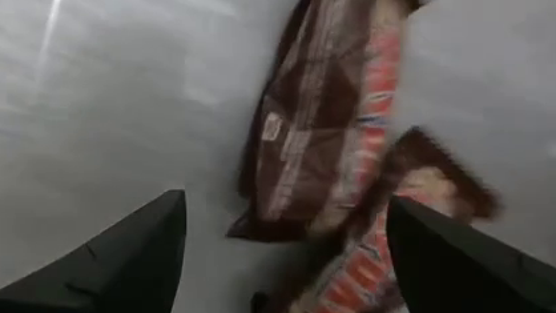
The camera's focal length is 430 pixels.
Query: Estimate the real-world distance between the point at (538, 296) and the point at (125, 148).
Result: 111 millimeters
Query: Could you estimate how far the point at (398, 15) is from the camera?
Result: 136 millimeters
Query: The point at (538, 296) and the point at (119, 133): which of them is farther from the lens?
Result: the point at (119, 133)
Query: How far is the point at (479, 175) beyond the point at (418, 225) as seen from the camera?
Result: 88 millimeters
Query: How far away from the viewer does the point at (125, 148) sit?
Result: 132 millimeters
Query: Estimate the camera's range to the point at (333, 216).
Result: 141 millimeters
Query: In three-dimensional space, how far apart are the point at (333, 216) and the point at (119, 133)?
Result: 73 millimeters
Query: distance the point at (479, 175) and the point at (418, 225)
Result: 103 millimeters
